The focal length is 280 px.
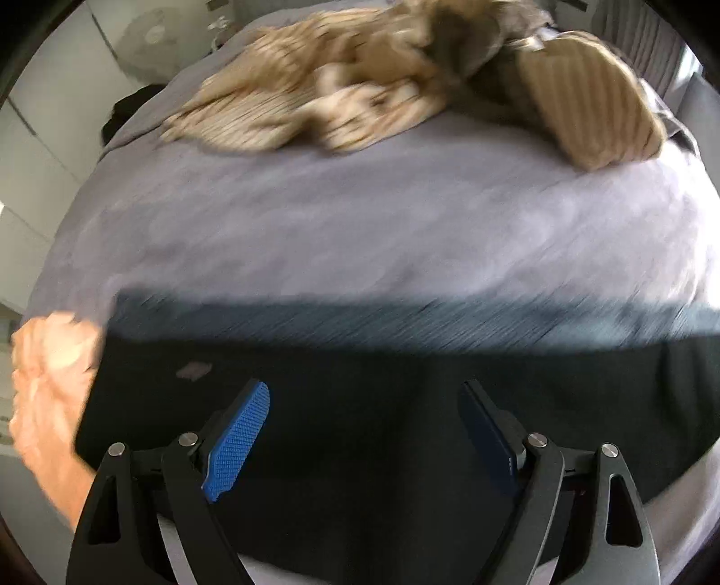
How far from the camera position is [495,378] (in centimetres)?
16.3

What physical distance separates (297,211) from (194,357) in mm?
154

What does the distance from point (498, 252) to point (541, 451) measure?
168mm

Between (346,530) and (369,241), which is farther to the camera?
(369,241)

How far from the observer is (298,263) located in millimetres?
214

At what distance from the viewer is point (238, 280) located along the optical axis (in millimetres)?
213

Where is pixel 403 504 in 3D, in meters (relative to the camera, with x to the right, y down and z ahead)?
(0.025, 0.122, 0.138)

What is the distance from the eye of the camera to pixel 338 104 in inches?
9.18

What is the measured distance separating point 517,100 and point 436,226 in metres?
0.242

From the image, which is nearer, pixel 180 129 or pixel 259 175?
pixel 259 175

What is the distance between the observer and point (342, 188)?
240mm

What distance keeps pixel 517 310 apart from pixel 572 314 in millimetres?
51

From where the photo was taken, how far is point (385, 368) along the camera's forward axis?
0.175 meters

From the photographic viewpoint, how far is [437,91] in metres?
0.272

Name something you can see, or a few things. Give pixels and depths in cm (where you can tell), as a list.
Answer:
- peach garment (49, 383)
- blue-grey patterned strip (405, 319): 18.6 cm
- lavender bed cover (338, 224): 22.4 cm
- black pants (405, 427): 15.9 cm

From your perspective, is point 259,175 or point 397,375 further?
point 259,175

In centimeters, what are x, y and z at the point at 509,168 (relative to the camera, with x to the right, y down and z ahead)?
(15.0, -14.2, 23.2)

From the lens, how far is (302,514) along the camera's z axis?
0.138 meters
